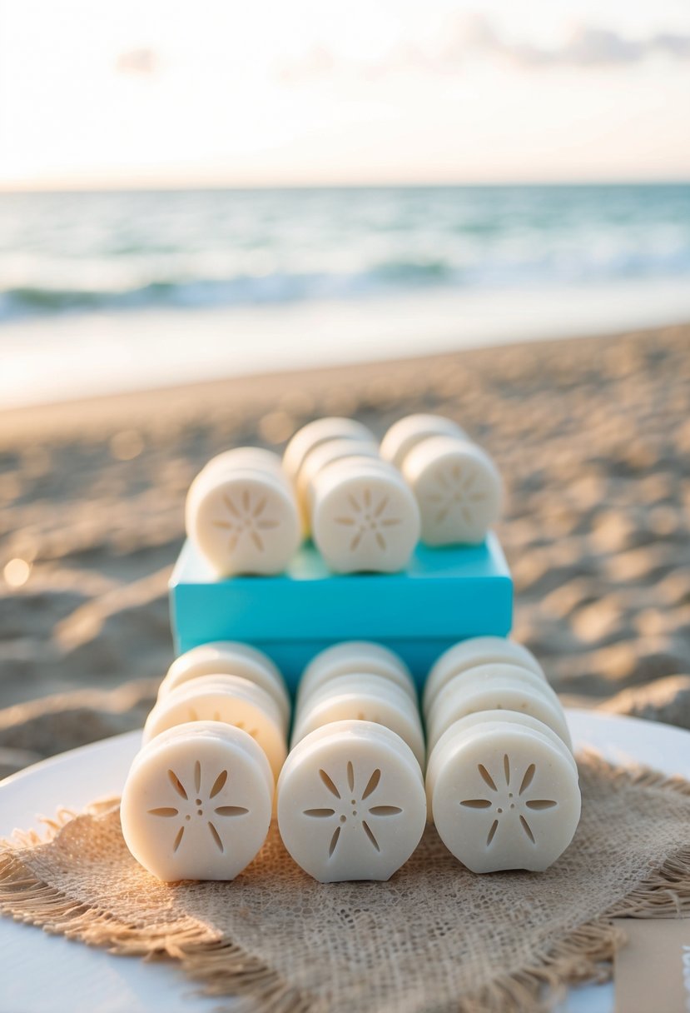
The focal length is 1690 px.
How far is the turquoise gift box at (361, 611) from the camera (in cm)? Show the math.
Opposite edges: (169, 616), (512, 611)
Real span ≈ 18.9 cm
Span in pixels = √((512 − 169)² + (616 − 611)²) = 343 px
Depth = focal length × real span ÷ span in pixels = 1690 × 18.9 ÷ 343 = 93.1 cm
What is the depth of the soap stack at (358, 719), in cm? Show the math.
Opposite edges: (349, 418), (349, 881)
Real span ≈ 21.5 cm
Span in pixels = 881 − 418 = 463 px
Depth = focal length × real span ÷ span in pixels = 1690 × 21.5 ÷ 463 = 78.5 cm
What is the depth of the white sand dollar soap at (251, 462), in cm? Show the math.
Opposite edges: (203, 467), (285, 474)
Real span ≈ 4.9 cm
Span in pixels = √((285 − 203)² + (474 − 467)²) = 82 px
Depth = focal length × real span ÷ span in pixels = 1690 × 4.9 ÷ 82 = 101.0 cm
